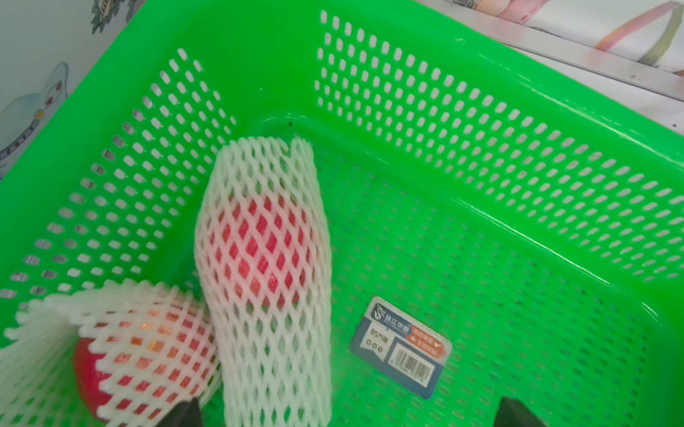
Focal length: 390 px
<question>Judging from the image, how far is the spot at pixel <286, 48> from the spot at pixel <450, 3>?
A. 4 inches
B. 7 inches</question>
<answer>B.</answer>
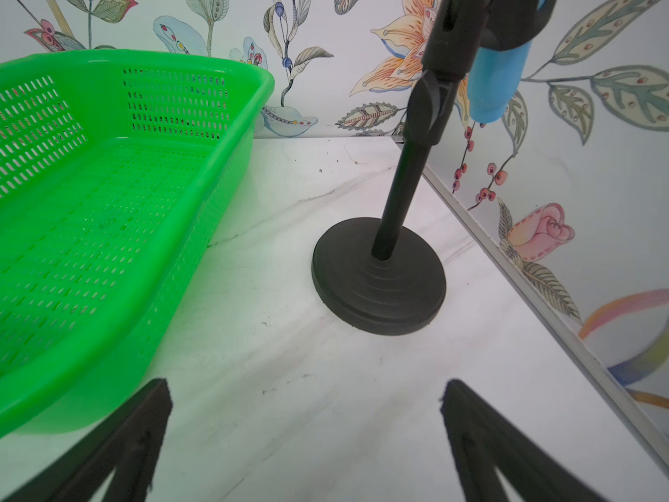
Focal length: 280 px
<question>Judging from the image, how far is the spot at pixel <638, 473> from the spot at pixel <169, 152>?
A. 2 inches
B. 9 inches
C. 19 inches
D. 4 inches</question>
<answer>C.</answer>
